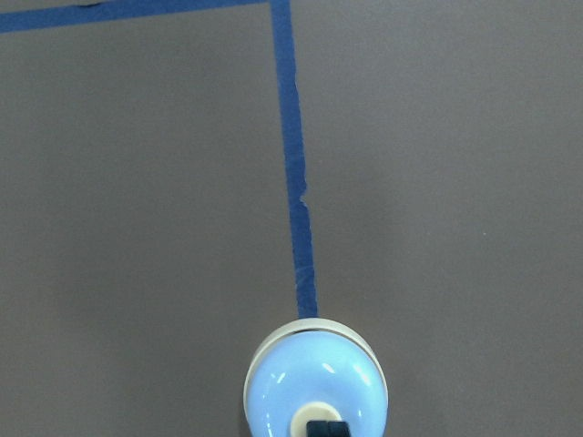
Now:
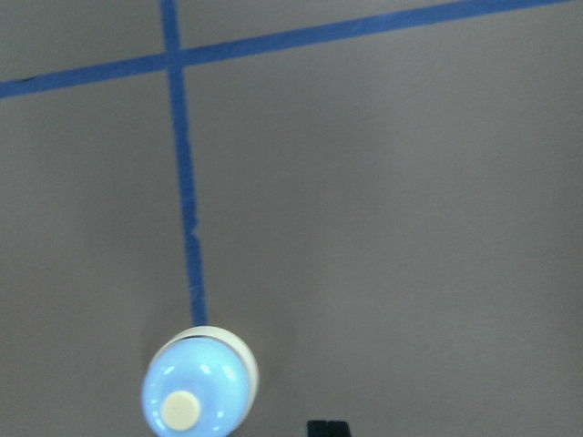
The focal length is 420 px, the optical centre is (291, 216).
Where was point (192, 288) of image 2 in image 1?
[298, 269]
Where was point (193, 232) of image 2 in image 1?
[302, 198]
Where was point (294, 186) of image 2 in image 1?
[429, 143]
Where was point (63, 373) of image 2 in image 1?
[124, 380]
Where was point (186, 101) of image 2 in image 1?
[295, 38]
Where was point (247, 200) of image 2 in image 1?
[369, 160]
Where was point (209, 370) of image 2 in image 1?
[346, 371]
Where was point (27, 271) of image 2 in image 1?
[82, 248]
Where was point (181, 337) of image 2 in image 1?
[288, 331]
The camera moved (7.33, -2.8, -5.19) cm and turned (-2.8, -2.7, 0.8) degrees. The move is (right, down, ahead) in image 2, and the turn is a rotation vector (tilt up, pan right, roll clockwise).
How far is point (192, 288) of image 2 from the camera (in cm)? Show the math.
In image 1: (298, 269)
Lens distortion: small
Without the rotation = (298, 269) rotated by (2.8, 2.7, -0.8) degrees = (318, 248)
Disparity in x = 318 − 192 = 126 px
Pixels from centre = 318 − 291 = 27 px
Depth = (focal length × move right − pixels from centre × move ahead) ÷ disparity = (420 × 7.33 − 27 × (-5.19)) ÷ 126 = (3078.6 − (-140.13)) ÷ 126 = 3218.73 ÷ 126 = 25.5 cm
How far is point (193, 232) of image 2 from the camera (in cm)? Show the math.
In image 1: (302, 198)
Lens distortion: small
Without the rotation = (302, 198) rotated by (2.8, 2.7, -0.8) degrees = (322, 177)
Disparity in x = 322 − 193 = 129 px
Pixels from centre = 322 − 291 = 31 px
Depth = (focal length × move right − pixels from centre × move ahead) ÷ disparity = (420 × 7.33 − 31 × (-5.19)) ÷ 129 = (3078.6 − (-160.89)) ÷ 129 = 3239.49 ÷ 129 = 25.1 cm
